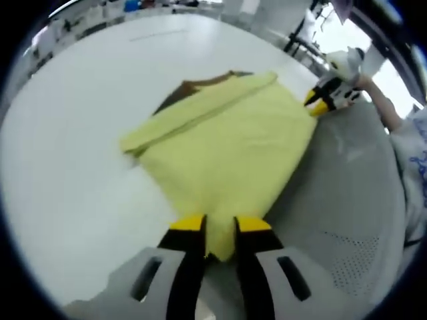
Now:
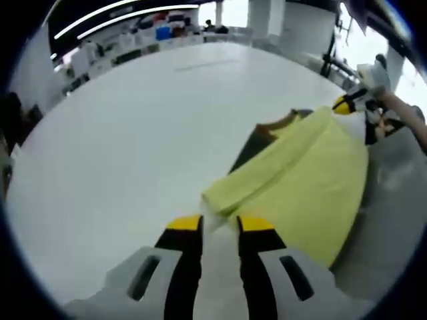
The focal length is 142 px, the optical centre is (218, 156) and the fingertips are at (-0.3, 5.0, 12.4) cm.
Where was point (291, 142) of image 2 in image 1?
[215, 95]
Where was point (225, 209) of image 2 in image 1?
[135, 150]
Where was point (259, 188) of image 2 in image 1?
[170, 132]
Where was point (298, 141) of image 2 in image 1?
[223, 95]
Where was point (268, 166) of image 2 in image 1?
[182, 114]
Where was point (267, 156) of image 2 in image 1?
[184, 106]
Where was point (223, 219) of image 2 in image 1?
[136, 160]
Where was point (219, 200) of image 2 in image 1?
[131, 142]
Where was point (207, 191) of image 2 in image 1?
[124, 137]
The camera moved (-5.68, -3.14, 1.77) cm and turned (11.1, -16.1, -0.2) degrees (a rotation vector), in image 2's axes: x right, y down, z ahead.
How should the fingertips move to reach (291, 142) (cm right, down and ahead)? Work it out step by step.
Match in image 1: (215, 95)
Lens distortion: too large to triangulate
Depth ≈ 19.6 cm
Right of the camera ≈ 11.1 cm
Down from the camera ≈ -2.2 cm
Offset = (right, down, depth) - fingertips = (11.1, -2.2, 19.6) - (-0.3, 5.0, 12.4) = (11.4, -7.2, 7.2) cm
Is that point where the fingertips would close? no
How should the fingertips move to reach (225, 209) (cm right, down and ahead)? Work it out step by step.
Match in image 1: (135, 150)
Lens distortion: too large to triangulate
Depth ≈ 13.6 cm
Right of the camera ≈ 0.7 cm
Down from the camera ≈ 5.3 cm
Offset = (right, down, depth) - fingertips = (0.7, 5.3, 13.6) - (-0.3, 5.0, 12.4) = (1.0, 0.3, 1.2) cm
Is that point where the fingertips would close? maybe
